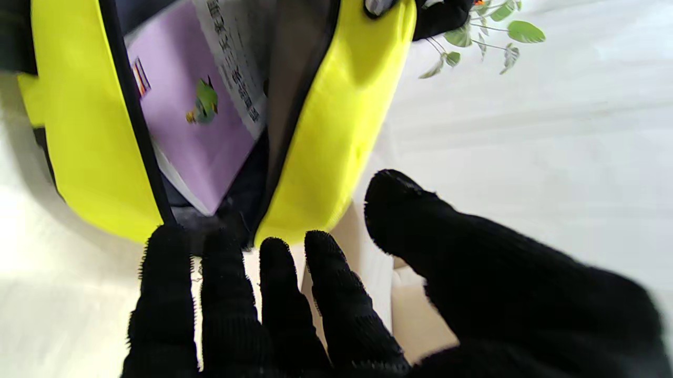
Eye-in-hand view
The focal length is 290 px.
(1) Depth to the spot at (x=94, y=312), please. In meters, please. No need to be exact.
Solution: The depth is 0.19 meters.
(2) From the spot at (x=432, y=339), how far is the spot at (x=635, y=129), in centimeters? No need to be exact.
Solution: They're about 56 centimeters apart.
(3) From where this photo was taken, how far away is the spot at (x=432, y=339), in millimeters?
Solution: Around 464 millimeters.
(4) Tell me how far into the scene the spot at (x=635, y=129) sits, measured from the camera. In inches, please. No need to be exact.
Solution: Estimated at 21 inches.
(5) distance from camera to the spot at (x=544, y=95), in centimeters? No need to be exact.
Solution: Somewhere near 66 centimeters.
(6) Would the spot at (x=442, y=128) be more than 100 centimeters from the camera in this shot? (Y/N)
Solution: N
